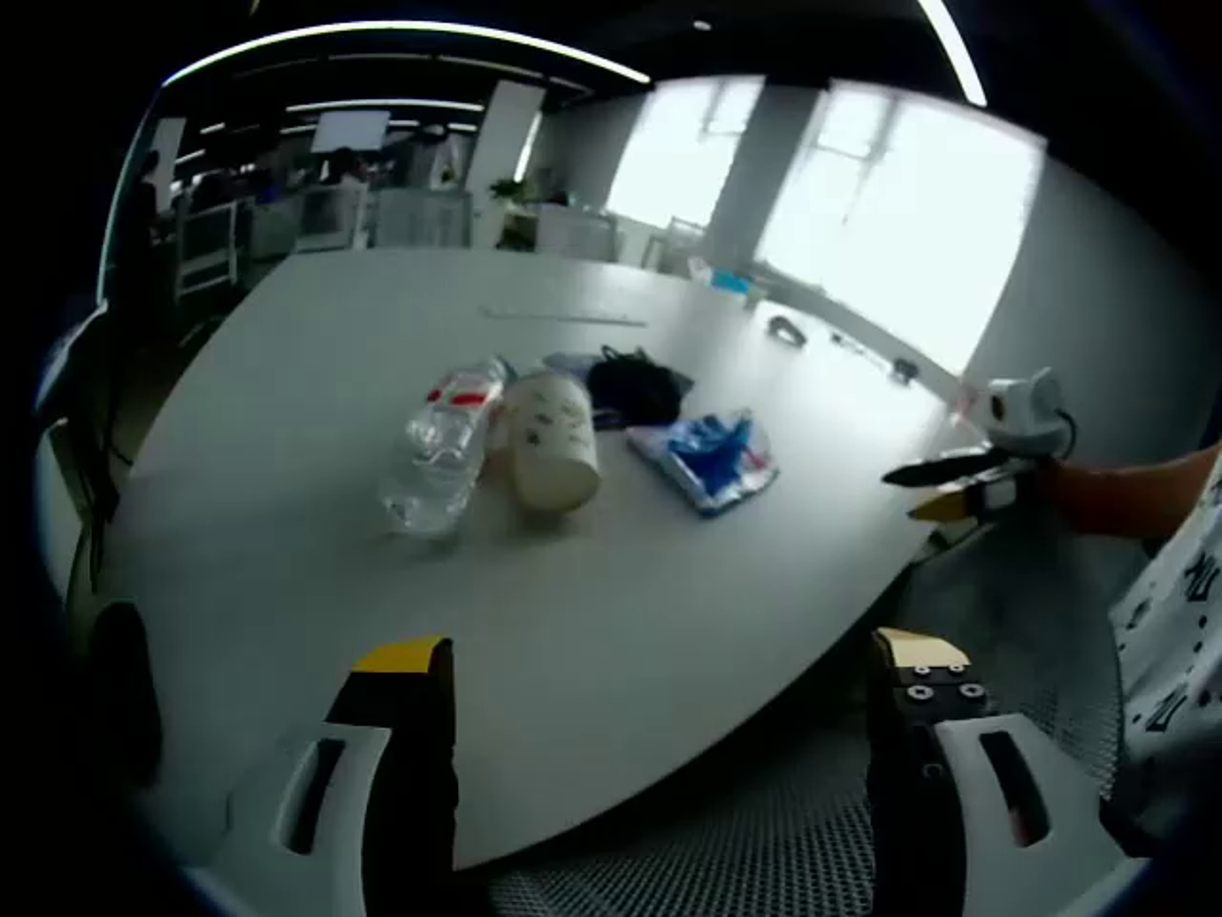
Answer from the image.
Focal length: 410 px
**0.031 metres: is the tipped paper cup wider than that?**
Yes

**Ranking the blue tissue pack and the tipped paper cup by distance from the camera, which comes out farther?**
The blue tissue pack

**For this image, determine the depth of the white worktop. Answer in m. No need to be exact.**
~0.22 metres

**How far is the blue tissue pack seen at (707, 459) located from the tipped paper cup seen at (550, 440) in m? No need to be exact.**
~0.15 metres

